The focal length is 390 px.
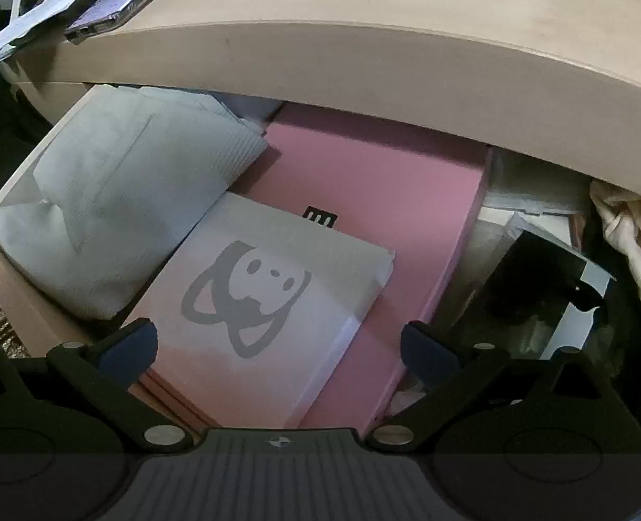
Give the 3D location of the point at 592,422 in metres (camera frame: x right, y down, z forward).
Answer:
(0.049, 0.030, 0.054)

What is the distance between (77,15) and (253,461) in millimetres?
365

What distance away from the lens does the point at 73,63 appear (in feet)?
0.804

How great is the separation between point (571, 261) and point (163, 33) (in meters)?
0.237

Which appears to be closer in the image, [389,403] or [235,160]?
[389,403]

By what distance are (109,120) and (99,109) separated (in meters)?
0.019

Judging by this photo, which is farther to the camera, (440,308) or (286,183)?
(286,183)

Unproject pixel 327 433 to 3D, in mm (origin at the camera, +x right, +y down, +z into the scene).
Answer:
(2, 29, 63)

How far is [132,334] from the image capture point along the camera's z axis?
0.107 meters

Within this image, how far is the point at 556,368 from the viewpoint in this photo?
76 mm

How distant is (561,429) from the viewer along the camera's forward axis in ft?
0.179

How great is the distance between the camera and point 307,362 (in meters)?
0.148

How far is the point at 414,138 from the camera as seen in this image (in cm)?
20.0

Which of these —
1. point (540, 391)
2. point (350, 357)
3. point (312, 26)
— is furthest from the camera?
point (350, 357)

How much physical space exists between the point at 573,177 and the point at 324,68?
145 millimetres

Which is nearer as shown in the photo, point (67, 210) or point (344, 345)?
point (344, 345)

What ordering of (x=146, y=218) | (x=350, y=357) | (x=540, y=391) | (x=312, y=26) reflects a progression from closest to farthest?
(x=540, y=391) < (x=312, y=26) < (x=350, y=357) < (x=146, y=218)

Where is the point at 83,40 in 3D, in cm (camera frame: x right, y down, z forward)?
(-16.5, -15.4, 21.0)

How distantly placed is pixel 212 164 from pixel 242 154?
1.7cm

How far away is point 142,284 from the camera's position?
187mm

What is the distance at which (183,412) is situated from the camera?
14.7 cm

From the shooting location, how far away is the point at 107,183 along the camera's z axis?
0.655 feet

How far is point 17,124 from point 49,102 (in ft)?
0.286
